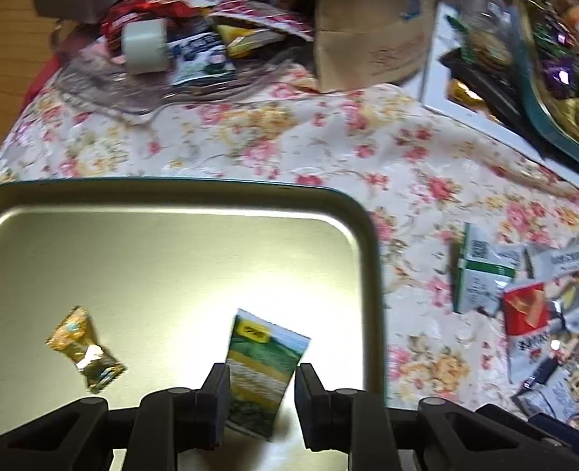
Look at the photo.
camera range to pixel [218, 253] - 270 millimeters
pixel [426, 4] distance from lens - 322 millimeters
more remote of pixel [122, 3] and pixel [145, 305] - Pixel [122, 3]
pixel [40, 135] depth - 279 millimeters
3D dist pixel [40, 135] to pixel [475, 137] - 357 millimeters
